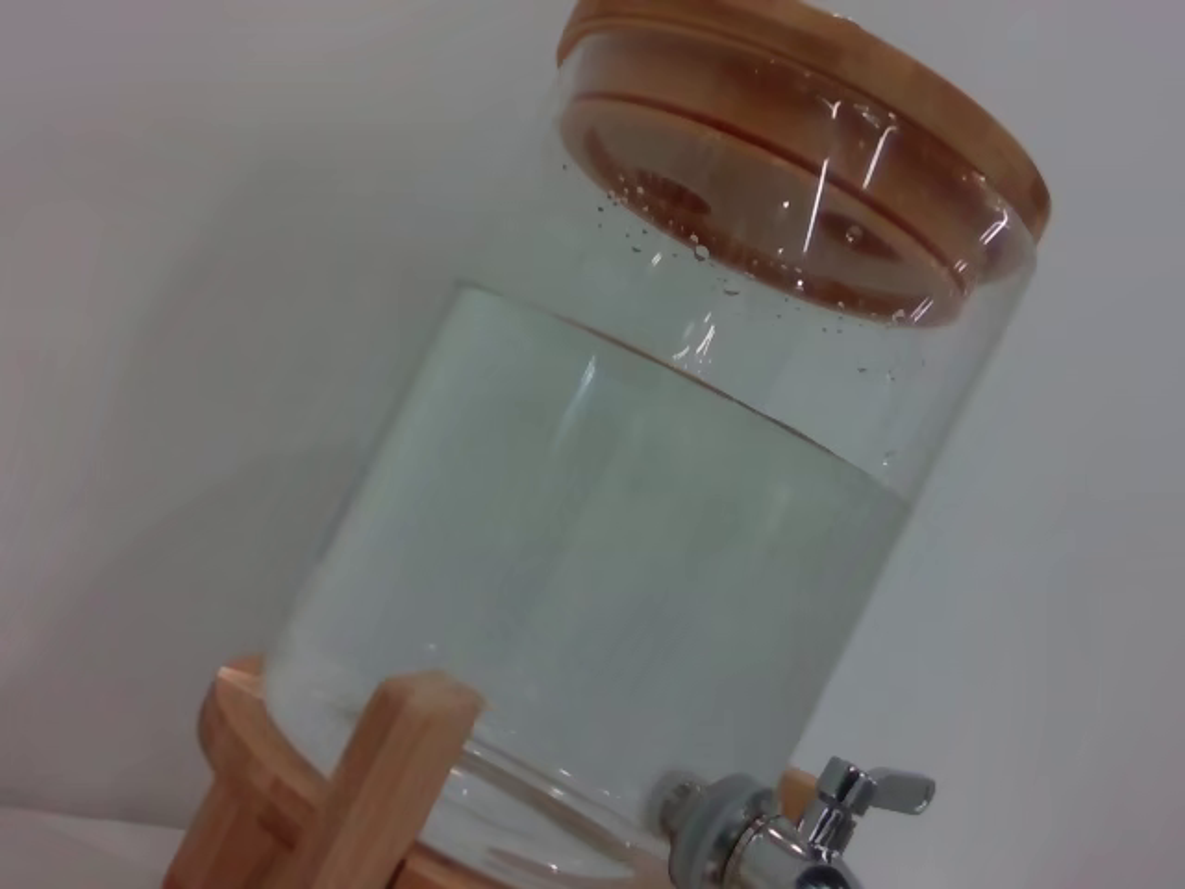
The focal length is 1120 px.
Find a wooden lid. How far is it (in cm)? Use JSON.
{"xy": [815, 150], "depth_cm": 27.0}
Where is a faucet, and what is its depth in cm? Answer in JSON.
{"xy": [815, 826], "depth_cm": 27.0}
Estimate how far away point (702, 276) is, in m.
0.273
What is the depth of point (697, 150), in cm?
28.0
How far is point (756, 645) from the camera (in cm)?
28.1
